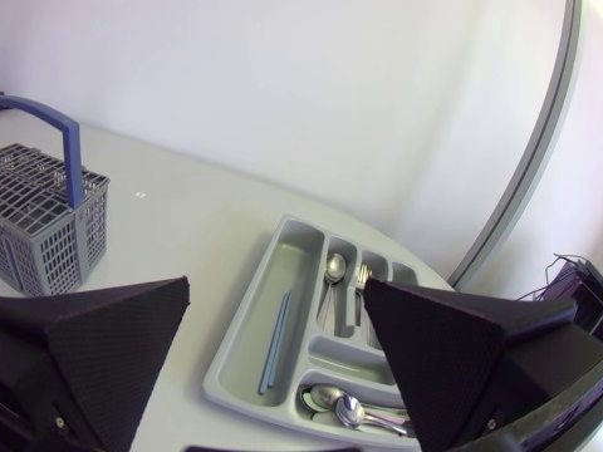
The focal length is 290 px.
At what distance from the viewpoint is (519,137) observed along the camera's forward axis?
0.69 meters

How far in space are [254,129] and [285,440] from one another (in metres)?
0.68

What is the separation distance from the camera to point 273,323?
1.221 ft

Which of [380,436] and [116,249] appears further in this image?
[116,249]

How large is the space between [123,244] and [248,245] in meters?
0.21

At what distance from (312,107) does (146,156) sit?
44.5 cm

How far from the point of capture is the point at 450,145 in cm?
72.0

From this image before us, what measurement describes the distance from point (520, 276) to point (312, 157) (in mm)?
1040

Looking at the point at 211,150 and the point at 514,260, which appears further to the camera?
the point at 514,260

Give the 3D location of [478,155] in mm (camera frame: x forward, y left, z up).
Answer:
(730, -540, 206)

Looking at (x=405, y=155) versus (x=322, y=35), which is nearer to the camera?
(x=322, y=35)

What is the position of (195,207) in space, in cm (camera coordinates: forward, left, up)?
(53.7, 20.9, 3.5)

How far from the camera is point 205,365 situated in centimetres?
27.9

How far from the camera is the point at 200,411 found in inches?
9.10

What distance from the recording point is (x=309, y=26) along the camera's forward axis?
1.904 ft

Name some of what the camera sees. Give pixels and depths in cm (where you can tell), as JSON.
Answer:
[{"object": "fork", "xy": [363, 279]}, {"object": "spoon", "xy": [337, 266], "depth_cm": 50.6}]

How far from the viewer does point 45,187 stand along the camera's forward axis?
0.23m

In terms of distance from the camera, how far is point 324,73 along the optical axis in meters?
0.64
